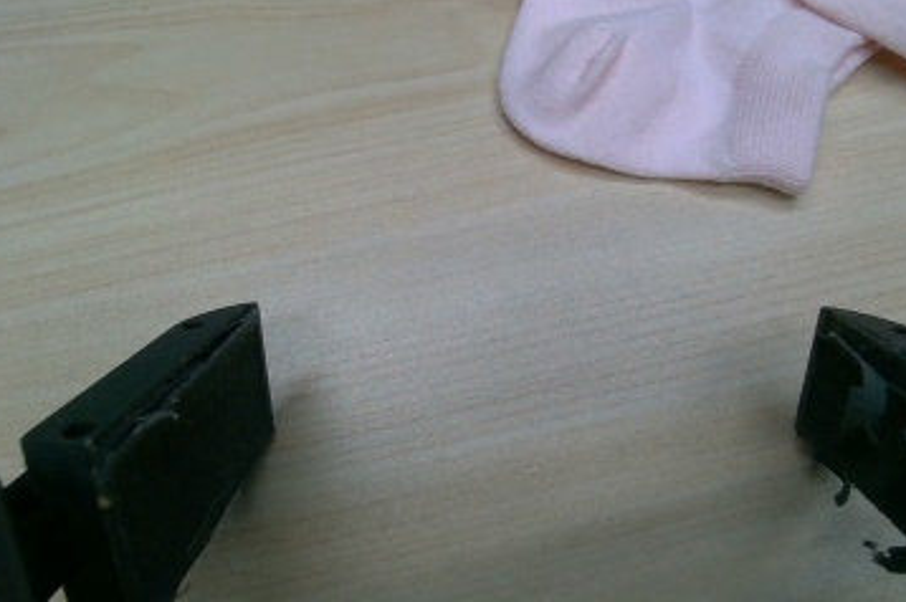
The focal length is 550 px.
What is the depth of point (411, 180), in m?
0.125
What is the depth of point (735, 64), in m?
0.135
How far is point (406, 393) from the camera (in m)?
0.105
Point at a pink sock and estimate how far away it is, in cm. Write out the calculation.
Pixel: (666, 87)
Edge pixels: (505, 61), (825, 98)
Apparent size = √((825 - 505)² + (98 - 61)²) = 322 px
True size ≈ 7.7 cm
Depth = focal length · true size / apparent size = 550 · 7.7 / 322 = 13.2 cm
